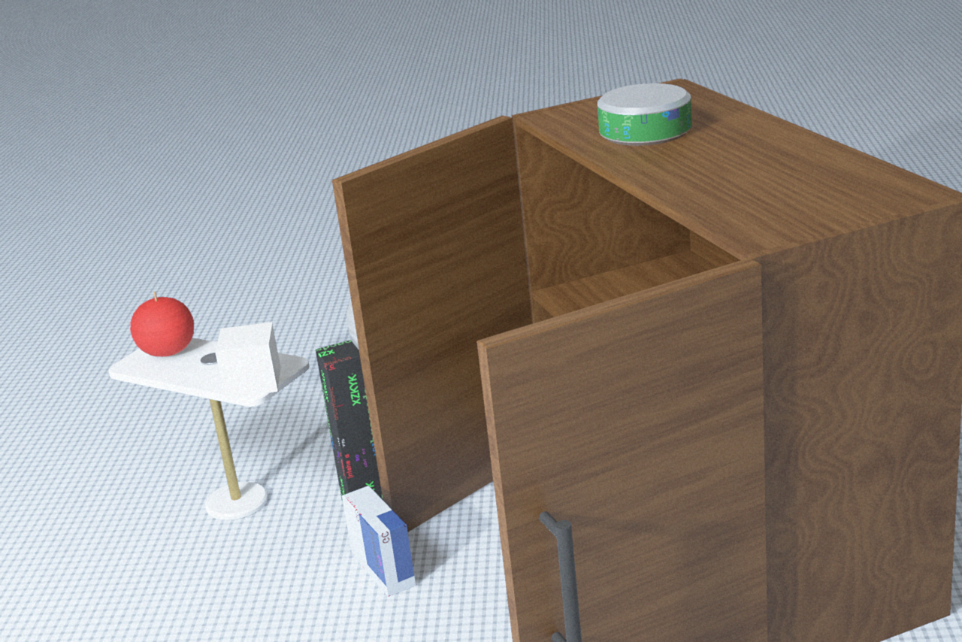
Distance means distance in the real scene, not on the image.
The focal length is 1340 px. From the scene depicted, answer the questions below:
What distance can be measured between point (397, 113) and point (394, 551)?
1.65m

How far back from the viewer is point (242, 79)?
3175 millimetres

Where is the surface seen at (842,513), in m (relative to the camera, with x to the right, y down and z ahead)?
(0.291, 0.155, 1.074)

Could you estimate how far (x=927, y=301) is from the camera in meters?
1.02

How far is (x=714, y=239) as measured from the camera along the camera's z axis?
3.273ft

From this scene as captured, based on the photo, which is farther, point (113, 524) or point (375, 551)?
point (113, 524)

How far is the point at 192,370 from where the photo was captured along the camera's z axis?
1.38 meters

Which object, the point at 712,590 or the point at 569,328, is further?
the point at 712,590

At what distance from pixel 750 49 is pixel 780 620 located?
205.4 centimetres

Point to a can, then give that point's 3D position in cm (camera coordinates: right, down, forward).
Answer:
(645, 114), at (14.5, -18.3, 118.4)

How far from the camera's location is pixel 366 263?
1241 mm

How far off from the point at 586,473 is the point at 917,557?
36.0 centimetres

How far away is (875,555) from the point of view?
1.11 metres

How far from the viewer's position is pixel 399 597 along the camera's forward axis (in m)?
1.27

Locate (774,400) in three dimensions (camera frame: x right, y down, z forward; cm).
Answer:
(22.0, 5.9, 100.3)

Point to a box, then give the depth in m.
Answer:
(348, 417), 1.359 m

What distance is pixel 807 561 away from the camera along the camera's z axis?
3.538 feet

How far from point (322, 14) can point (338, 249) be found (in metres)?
1.82

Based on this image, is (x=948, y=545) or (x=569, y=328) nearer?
(x=569, y=328)
